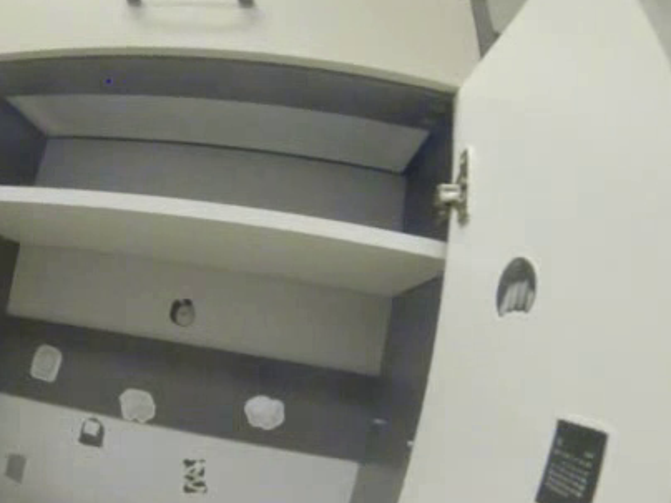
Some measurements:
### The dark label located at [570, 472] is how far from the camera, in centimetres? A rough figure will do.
17 cm.

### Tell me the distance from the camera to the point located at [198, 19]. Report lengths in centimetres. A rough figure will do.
43 cm.

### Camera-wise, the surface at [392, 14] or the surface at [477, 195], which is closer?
The surface at [477, 195].

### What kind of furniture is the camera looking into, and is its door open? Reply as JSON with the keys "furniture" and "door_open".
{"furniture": "cabinet", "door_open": true}

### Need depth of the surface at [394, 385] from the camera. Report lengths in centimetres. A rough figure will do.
54 cm.

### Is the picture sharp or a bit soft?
It is a bit soft and blurry, with little fine detail.

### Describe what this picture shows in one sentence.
An open, pale cabinet with a shelf inside, a hinged door on the right with a dark label on it, and several small pale and dark shapes in the lower part.

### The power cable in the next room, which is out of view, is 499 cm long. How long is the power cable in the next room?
499 cm

